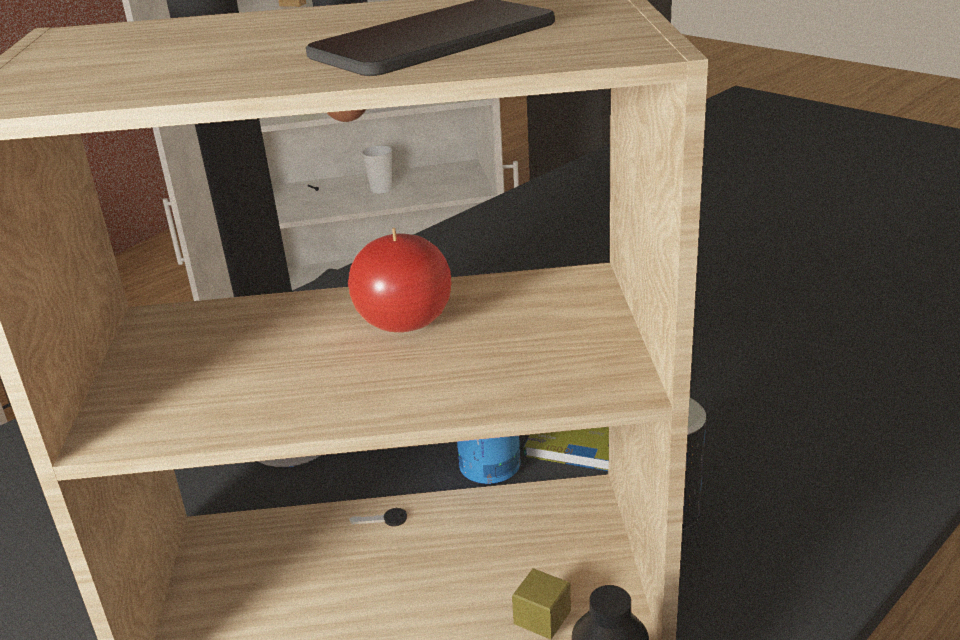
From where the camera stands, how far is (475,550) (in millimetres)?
916

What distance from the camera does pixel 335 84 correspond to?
0.566 meters

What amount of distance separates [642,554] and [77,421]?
1.552 feet

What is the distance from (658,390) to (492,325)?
0.514 ft

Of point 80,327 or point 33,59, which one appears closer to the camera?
point 33,59

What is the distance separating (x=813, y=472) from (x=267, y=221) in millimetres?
601

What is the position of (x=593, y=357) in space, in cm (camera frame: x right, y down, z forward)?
(8.6, 2.8, 74.5)

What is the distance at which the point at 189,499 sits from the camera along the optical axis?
1024 millimetres

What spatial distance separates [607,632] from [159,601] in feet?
1.356

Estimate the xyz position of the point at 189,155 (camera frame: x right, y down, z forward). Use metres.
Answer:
(-0.645, -0.365, 2.180)

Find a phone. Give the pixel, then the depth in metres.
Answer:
(428,36), 0.615 metres

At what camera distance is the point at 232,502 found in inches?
39.98

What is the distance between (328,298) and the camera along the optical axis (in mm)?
852

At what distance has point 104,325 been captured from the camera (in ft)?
2.612

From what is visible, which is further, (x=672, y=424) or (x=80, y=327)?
(x=80, y=327)

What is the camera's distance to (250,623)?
856 mm

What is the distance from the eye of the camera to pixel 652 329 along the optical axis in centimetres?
72.5

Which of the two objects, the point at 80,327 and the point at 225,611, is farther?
the point at 225,611

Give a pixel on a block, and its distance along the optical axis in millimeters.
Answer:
(541, 603), 807 millimeters
